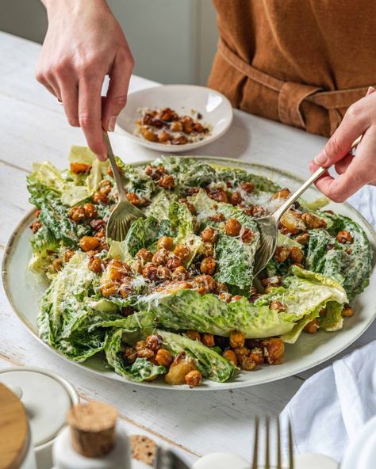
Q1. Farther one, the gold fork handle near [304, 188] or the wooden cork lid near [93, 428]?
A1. The gold fork handle, by depth.

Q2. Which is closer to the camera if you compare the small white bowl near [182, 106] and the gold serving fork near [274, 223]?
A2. That would be the gold serving fork.

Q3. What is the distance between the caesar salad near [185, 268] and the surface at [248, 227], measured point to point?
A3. The distance is about 2.7 inches.

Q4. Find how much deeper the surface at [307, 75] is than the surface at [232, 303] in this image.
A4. About 14.2 inches.

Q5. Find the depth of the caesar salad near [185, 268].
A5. Roughly 35.4 inches from the viewpoint.

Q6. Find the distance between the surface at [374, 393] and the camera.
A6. 32.4 inches, roughly.

